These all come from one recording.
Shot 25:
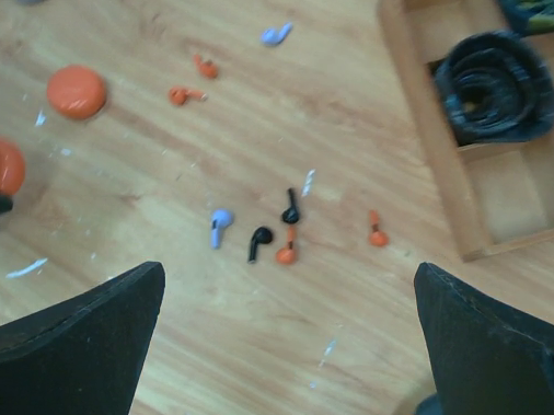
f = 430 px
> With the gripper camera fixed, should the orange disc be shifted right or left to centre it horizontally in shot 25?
Right
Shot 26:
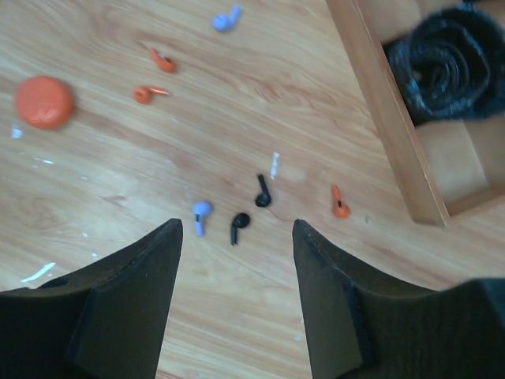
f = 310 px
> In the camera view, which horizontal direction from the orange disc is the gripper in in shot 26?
Right
